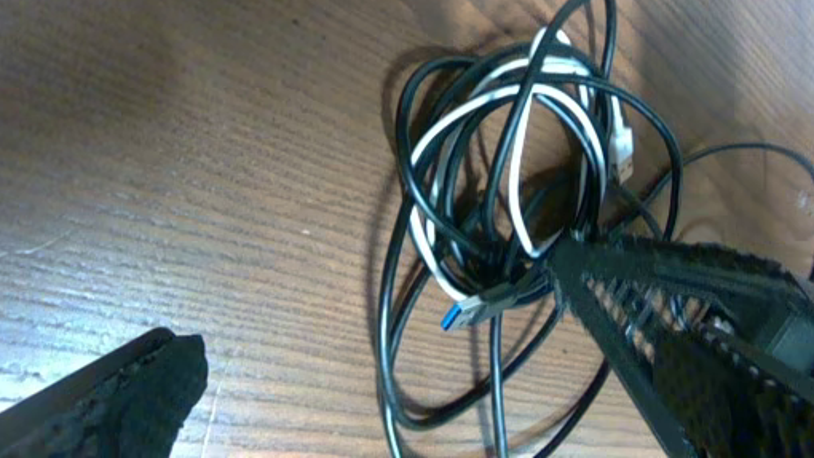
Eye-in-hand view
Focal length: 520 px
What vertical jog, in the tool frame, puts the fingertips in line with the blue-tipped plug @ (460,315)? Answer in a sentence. For the arm to point straight at the blue-tipped plug @ (460,315), its up/down shift in the tool frame is 7.0cm down.
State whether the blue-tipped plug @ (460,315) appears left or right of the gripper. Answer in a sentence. With the gripper as reference, the blue-tipped plug @ (460,315) sits to the right.
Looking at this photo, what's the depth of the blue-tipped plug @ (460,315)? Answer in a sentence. From the viewpoint of this photo, the blue-tipped plug @ (460,315) is 20.7cm away.
